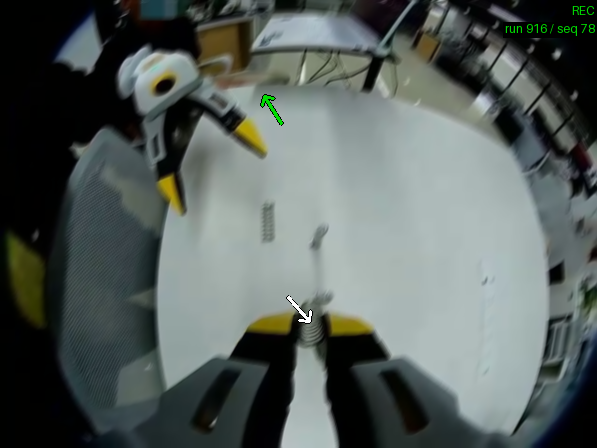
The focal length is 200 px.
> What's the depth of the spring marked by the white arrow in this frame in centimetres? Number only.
11.1
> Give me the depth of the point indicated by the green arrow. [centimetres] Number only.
36.7
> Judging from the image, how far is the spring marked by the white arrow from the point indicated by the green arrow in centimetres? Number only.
44.6
